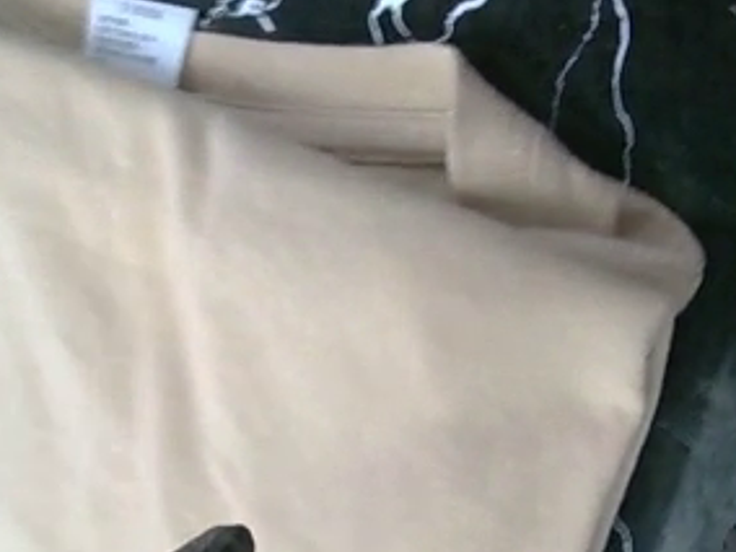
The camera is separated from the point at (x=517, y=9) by 20.5cm.
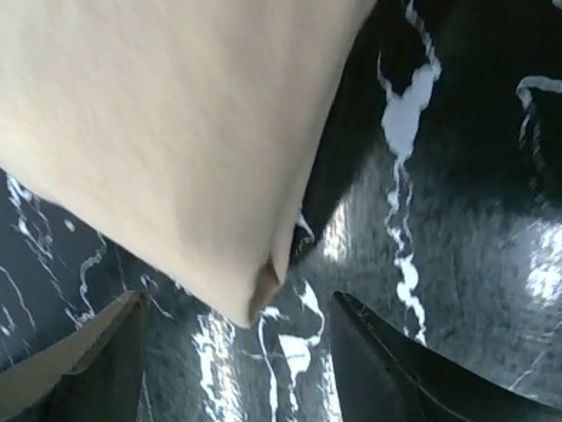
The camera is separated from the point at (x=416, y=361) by 9.5cm.
